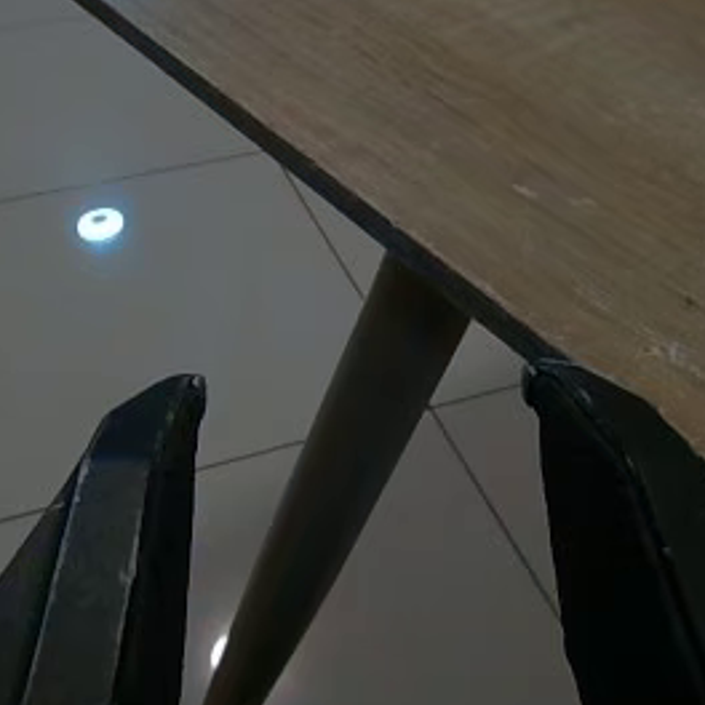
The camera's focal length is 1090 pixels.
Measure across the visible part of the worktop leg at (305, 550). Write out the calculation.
Physical size ≈ 4.2 cm
Edges: (268, 534), (342, 566)
Size in the image = √((342 - 268)² + (566 - 534)²) = 81 px
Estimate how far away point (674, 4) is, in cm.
35.0
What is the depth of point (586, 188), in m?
0.262
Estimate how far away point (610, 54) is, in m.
0.319
